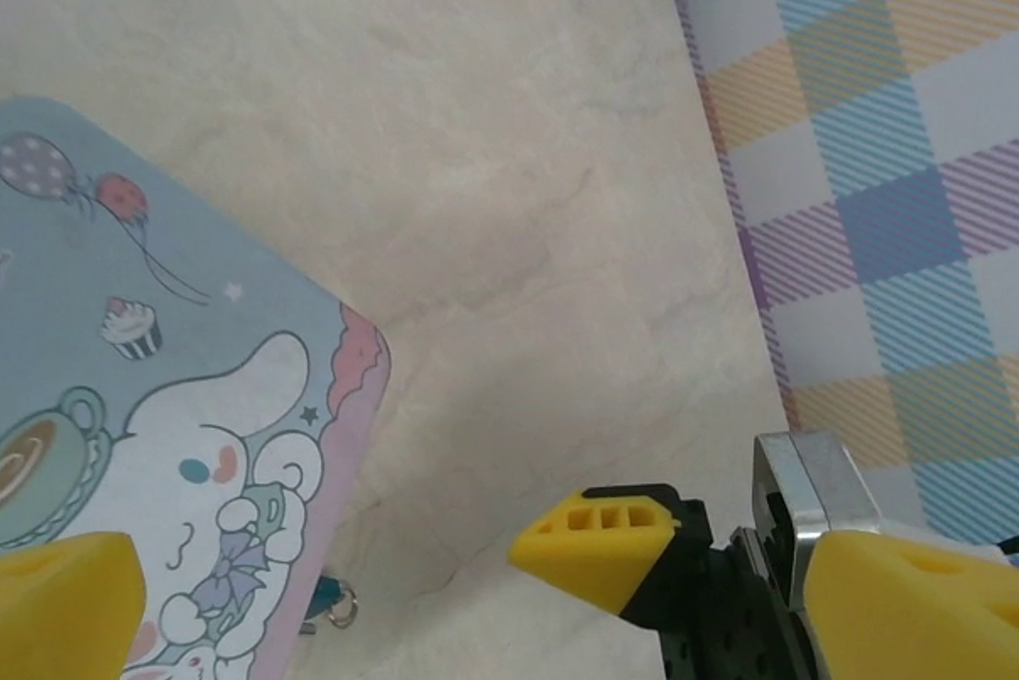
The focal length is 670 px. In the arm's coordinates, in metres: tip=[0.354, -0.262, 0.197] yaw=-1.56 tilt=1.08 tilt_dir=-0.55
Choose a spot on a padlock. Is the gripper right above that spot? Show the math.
Padlock: at (330, 594)
Going straight down, the gripper lands at: (179, 577)
Error right in the image ≈ 0.085 m
Error up in the image ≈ -0.004 m
Image right, in the arm's axes = (cos(yaw), sin(yaw)) = (cos(-1.56), sin(-1.56)) = (0.011, -1.000)
Image up, in the arm's axes = (-sin(yaw), cos(yaw)) = (1.000, 0.011)
Move = error right * image right + error up * image up = 0.085 * (0.011, -1.000) + (-0.004) * (1.000, 0.011) = (-0.003, -0.085) m
Target = tip + move = (0.354, -0.262) + (-0.003, -0.085) = (0.351, -0.347) m
Distance to move = sqrt((-0.003)^2 + (-0.085)^2) = 0.085 m
Lined up (within 0.02 m)? 0.085 >= 0.02, so no
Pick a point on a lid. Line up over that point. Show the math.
Lid: at (107, 416)
Going straight down, the gripper lands at: (179, 577)
Error right in the image ≈ -0.024 m
Error up in the image ≈ 0.035 m
Image right, in the arm's axes = (cos(yaw), sin(yaw)) = (cos(-1.56), sin(-1.56)) = (0.011, -1.000)
Image up, in the arm's axes = (-sin(yaw), cos(yaw)) = (1.000, 0.011)
Move = error right * image right + error up * image up = -0.024 * (0.011, -1.000) + 0.035 * (1.000, 0.011) = (0.035, 0.024) m
Target = tip + move = (0.354, -0.262) + (0.035, 0.024) = (0.389, -0.238) m
Distance to move = sqrt(0.035^2 + 0.024^2) = 0.042 m
Lined up to begin with (within 0.02 m)? 0.042 >= 0.02, so no
